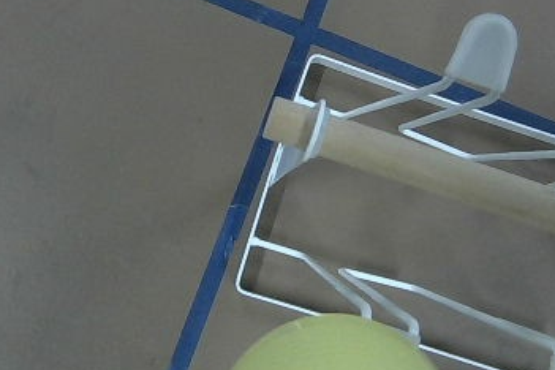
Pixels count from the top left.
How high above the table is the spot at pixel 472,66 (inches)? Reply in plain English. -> It's 6.1 inches up.
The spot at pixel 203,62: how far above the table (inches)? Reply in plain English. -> It's 0.0 inches up.
